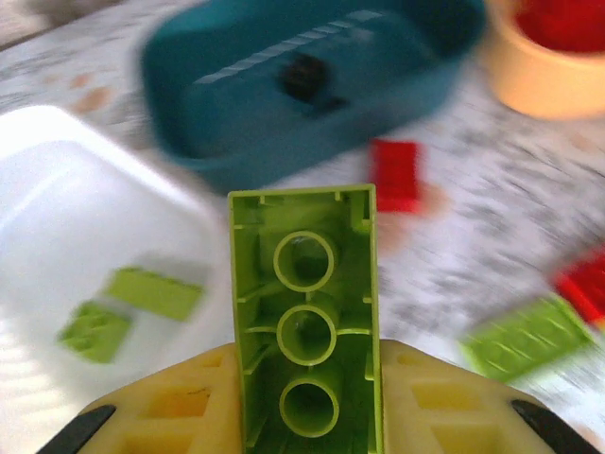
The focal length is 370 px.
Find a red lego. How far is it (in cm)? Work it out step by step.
Position in the image: (393, 158)
Edges: (396, 142), (396, 211)
Size in the image = 211 - 142 = 69 px
Physical size ≈ 4.9 cm
Distance = focal length × physical size / size in the image = 370 × 4.9 / 69 = 26.3 cm
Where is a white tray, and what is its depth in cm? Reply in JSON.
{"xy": [87, 210], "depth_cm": 30.3}
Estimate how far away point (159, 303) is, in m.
0.226
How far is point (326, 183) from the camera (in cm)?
28.2
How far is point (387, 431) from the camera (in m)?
0.068
